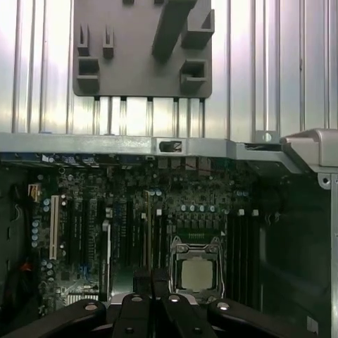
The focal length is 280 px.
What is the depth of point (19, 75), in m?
0.412
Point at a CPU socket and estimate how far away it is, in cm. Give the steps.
Position in the image: (196, 273)
Edge pixels: (170, 269), (222, 269)
Apparent size = 222 - 170 = 52 px
Actual size: about 7.3 cm
Depth = focal length * actual size / apparent size = 280 * 7.3 / 52 = 39.3 cm
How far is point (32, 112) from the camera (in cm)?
41.0
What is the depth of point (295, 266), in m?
0.314
